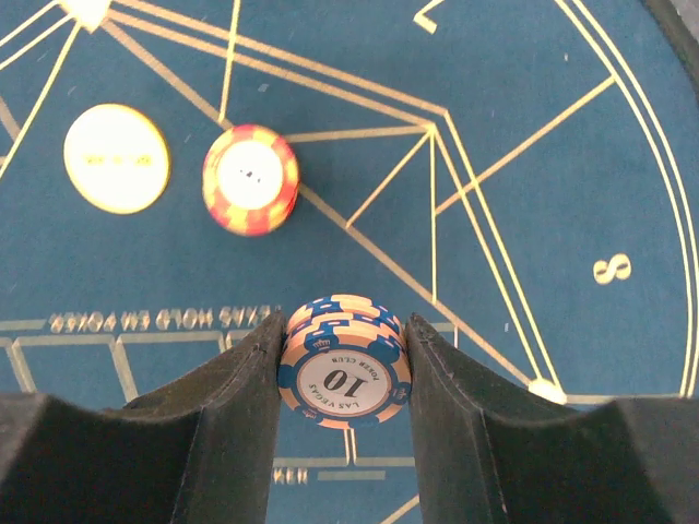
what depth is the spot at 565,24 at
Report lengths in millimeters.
About 173 mm
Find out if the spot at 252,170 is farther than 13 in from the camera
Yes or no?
No
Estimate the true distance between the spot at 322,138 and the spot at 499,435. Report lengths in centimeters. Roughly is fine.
About 16 cm
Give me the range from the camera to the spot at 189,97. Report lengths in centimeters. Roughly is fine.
About 19 cm
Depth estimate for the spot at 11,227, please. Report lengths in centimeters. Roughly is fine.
About 22 cm
